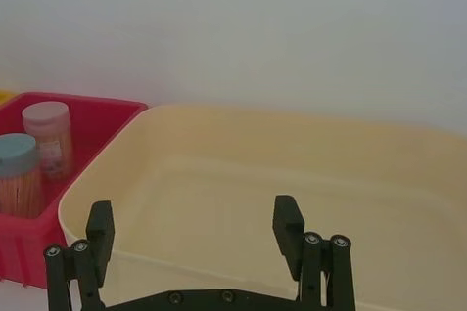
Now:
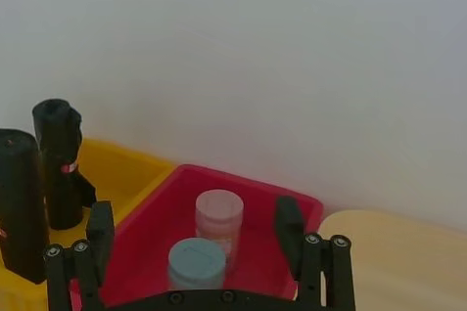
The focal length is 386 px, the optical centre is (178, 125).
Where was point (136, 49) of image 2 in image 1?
out of view
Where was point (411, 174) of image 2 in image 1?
[210, 65]
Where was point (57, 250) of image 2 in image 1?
on the gripper
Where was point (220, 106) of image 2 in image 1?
[48, 29]
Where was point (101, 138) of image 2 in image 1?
out of view
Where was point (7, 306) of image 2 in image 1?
out of view
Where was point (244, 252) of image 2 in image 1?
[83, 161]
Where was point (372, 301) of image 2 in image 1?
[191, 180]
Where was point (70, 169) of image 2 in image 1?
out of view
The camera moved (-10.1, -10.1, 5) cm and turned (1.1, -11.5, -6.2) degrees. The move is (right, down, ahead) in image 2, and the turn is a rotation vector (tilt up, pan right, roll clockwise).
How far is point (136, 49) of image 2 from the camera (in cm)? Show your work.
Same point in image 1: out of view, so can't triangulate
Depth by eye ~ 49.2 cm
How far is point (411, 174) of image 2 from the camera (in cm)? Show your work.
Same point in image 1: (210, 65)
Lens distortion: small
With the camera's turn undone = (210, 65) rotated by (-1.1, 11.5, 6.2) degrees = (296, 79)
Disparity in x = 296 - 411 = -115 px
Pixels from centre = 296 - 178 = 118 px
Depth = (focal length * move right - pixels from centre * move ahead) / disparity = (386 * (-10.1) - 118 * 5) / (-115) = (-3898.6 - 590) / (-115) = -4488.6 / (-115) = 39.0 cm
